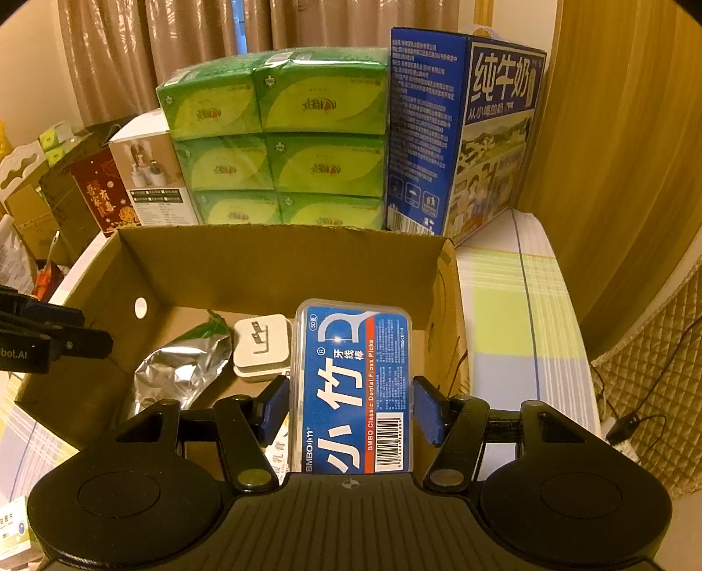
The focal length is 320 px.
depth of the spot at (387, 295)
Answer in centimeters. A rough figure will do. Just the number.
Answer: 30
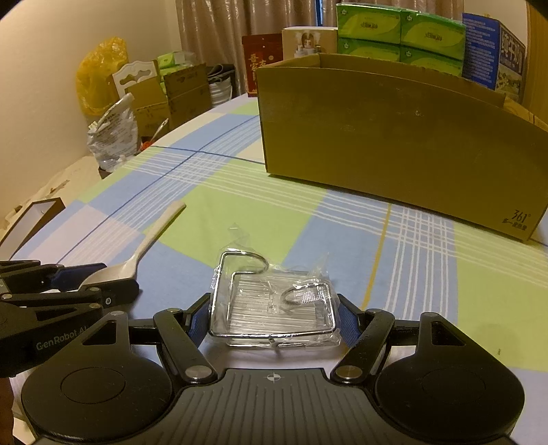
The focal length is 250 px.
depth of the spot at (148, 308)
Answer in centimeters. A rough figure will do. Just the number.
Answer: 17
